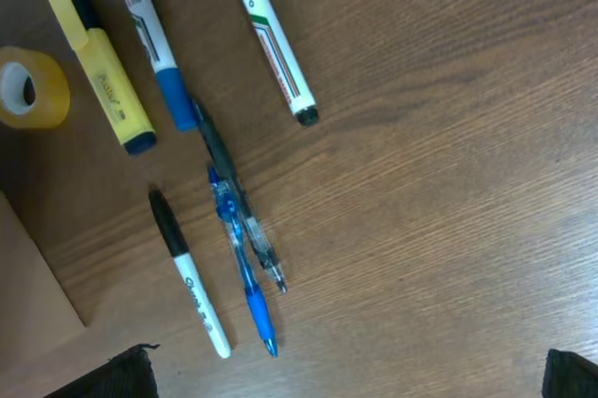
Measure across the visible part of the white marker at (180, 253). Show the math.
Actual size ≈ 13.9 cm
Edge pixels: (151, 189), (228, 356)
Size in pixels = √((228 − 151)² + (356 − 189)²) = 184 px
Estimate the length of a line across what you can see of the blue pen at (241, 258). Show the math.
Actual size ≈ 13.7 cm
Edge pixels: (216, 171), (269, 352)
Size in pixels = √((269 − 216)² + (352 − 171)²) = 189 px
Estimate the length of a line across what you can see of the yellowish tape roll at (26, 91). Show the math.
Actual size ≈ 5.4 cm
Edge pixels: (26, 50), (26, 127)
Size in pixels = 127 − 50 = 77 px
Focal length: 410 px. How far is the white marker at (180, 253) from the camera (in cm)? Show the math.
Depth = focal length × actual size ÷ size in pixels = 410 × 13.9 ÷ 184 = 31.0 cm
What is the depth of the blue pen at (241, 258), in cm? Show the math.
Depth = focal length × actual size ÷ size in pixels = 410 × 13.7 ÷ 189 = 29.7 cm
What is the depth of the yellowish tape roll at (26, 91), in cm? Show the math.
Depth = focal length × actual size ÷ size in pixels = 410 × 5.4 ÷ 77 = 28.8 cm
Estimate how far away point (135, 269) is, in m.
0.320
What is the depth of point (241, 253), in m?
0.288
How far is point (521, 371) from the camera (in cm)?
26.9
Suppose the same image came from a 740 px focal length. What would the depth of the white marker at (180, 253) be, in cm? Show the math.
Depth = focal length × actual size ÷ size in pixels = 740 × 13.9 ÷ 184 = 55.9 cm
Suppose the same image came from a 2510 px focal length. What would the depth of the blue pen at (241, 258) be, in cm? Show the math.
Depth = focal length × actual size ÷ size in pixels = 2510 × 13.7 ÷ 189 = 181.9 cm
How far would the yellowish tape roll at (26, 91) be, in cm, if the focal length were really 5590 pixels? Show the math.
Depth = focal length × actual size ÷ size in pixels = 5590 × 5.4 ÷ 77 = 392.0 cm
